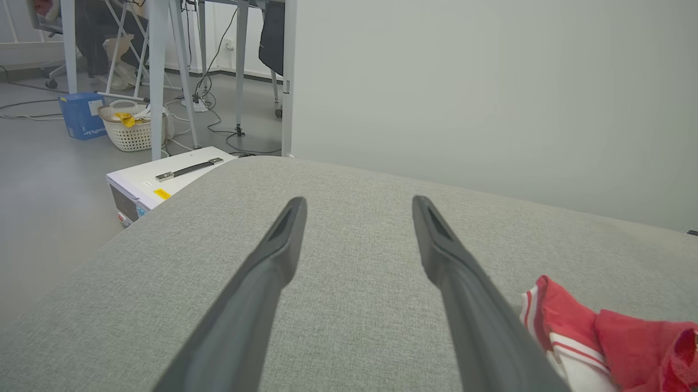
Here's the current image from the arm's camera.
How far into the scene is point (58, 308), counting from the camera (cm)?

19.8 centimeters

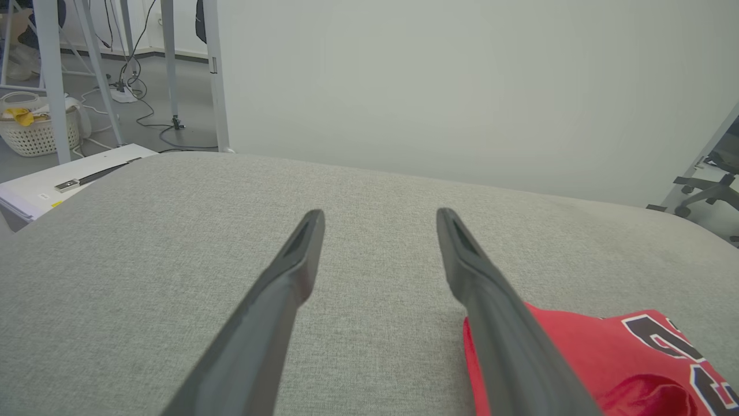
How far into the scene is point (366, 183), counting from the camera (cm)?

40.0 centimeters

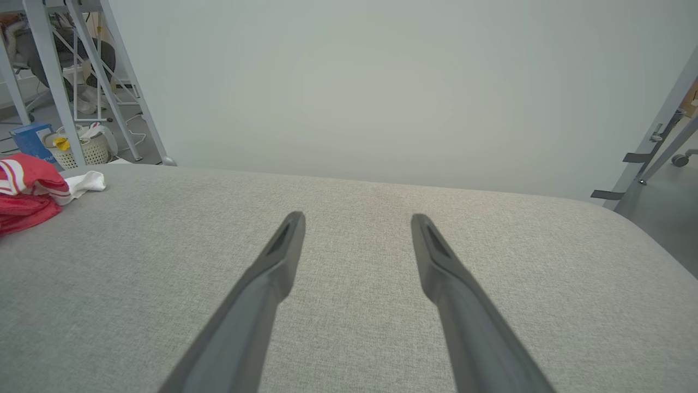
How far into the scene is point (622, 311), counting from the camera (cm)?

23.9 centimeters

